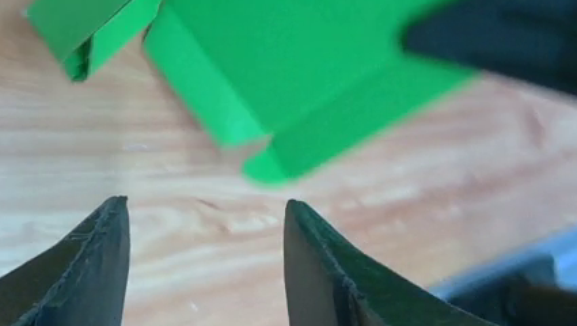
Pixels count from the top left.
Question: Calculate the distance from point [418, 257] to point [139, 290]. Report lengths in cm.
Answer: Point [418, 257] and point [139, 290] are 24.2 centimetres apart.

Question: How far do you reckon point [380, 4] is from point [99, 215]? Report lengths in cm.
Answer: The Euclidean distance from point [380, 4] to point [99, 215] measures 14.8 centimetres.

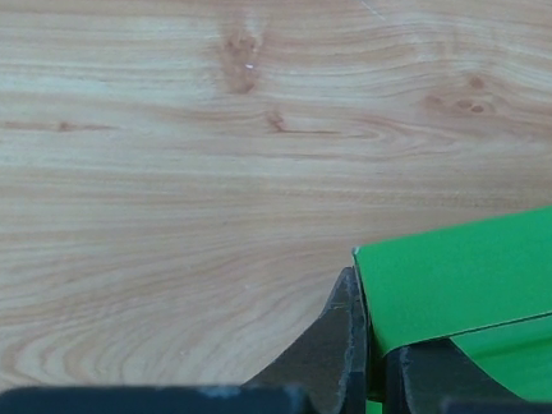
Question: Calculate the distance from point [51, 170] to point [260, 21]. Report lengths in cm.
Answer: Point [51, 170] and point [260, 21] are 9.4 centimetres apart.

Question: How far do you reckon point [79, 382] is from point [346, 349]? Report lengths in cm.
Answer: The Euclidean distance from point [79, 382] to point [346, 349] measures 12.2 centimetres.

